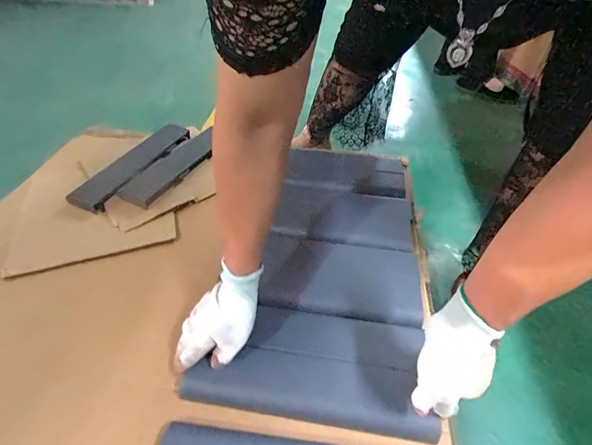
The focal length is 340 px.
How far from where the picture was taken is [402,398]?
423mm

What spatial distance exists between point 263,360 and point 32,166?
837 mm

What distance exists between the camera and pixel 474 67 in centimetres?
139.3

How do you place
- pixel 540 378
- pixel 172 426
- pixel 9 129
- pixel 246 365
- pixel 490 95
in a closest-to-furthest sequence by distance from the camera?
1. pixel 172 426
2. pixel 246 365
3. pixel 540 378
4. pixel 9 129
5. pixel 490 95

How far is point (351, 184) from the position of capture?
2.432ft

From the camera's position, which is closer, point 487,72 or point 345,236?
point 345,236

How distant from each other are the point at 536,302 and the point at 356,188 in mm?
469

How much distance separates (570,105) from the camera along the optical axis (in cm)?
64.1

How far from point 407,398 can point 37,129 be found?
0.950m

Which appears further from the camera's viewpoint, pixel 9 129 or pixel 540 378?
pixel 9 129

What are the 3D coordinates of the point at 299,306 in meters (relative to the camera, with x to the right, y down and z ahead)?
(0.005, 0.128, 0.520)

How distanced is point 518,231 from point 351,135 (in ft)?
2.125

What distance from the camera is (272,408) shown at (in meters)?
0.435

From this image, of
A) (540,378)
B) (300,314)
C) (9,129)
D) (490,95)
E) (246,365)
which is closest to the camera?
(246,365)

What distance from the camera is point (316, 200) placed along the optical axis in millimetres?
714

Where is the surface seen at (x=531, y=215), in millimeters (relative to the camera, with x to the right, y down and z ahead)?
(208, -6, 299)

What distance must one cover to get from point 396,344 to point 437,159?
0.782 m

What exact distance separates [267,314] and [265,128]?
284 millimetres

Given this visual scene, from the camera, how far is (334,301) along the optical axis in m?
0.531

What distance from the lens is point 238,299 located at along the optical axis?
1.386 feet

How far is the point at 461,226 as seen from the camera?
99.2 cm

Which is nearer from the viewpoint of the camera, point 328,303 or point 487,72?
point 328,303

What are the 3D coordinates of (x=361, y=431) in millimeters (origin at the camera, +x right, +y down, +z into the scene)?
(80, 255, 412)
